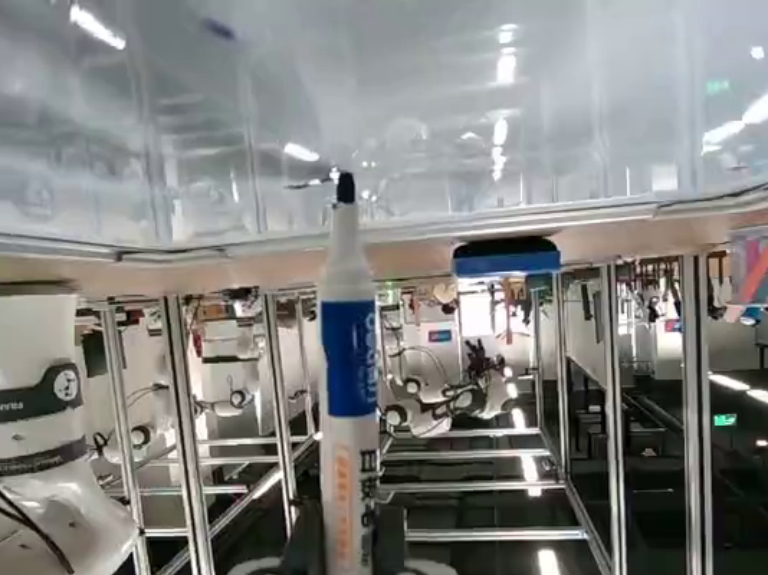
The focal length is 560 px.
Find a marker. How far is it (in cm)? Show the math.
Pixel: (347, 288)
Opposite edges: (323, 430), (378, 430)
Size in pixels = 378 - 323 = 55 px
Actual size ~ 1.3 cm
Distance = focal length * actual size / size in pixels = 560 * 1.3 / 55 = 13.2 cm
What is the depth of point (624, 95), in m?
0.12
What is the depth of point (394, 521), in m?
0.14
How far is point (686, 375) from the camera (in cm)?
115.9
